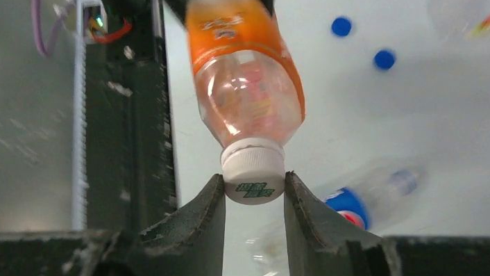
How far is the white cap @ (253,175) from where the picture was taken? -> 5.1in
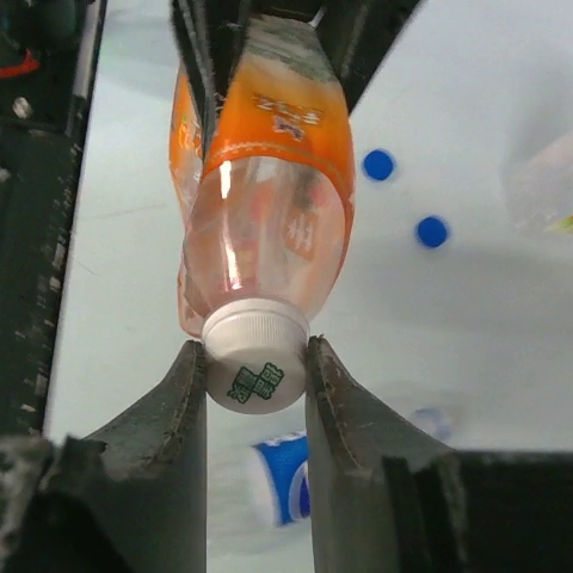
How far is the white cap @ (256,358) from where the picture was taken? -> 5.0in
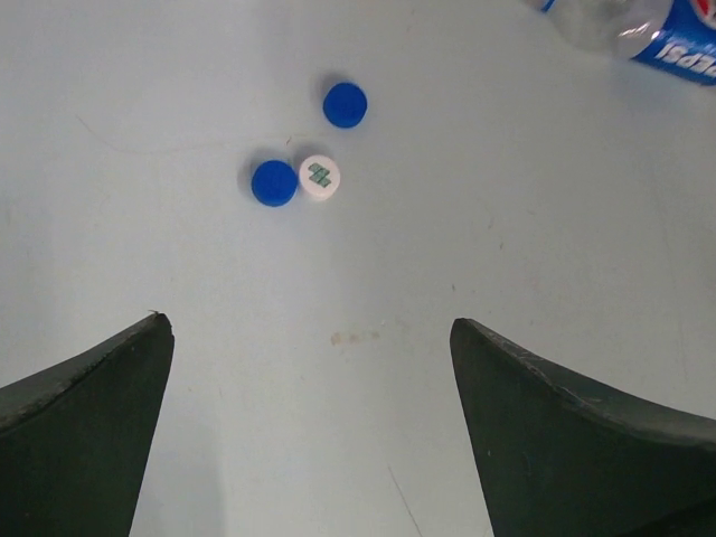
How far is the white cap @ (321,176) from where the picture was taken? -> 12.9in
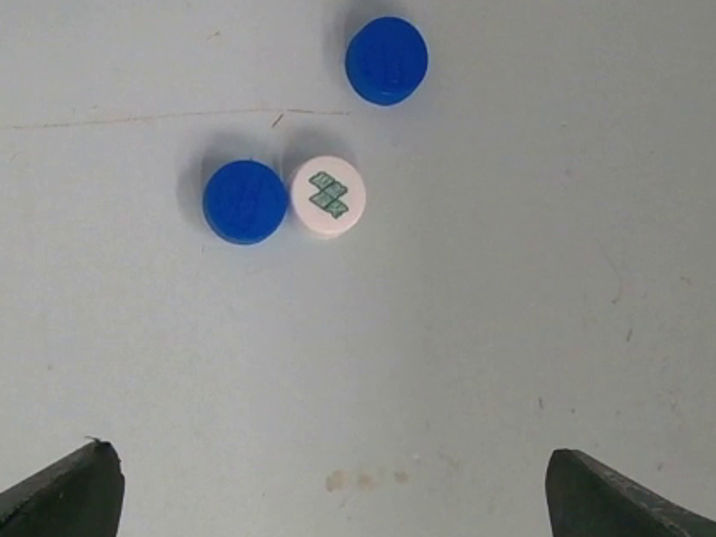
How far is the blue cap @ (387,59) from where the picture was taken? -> 10.8in
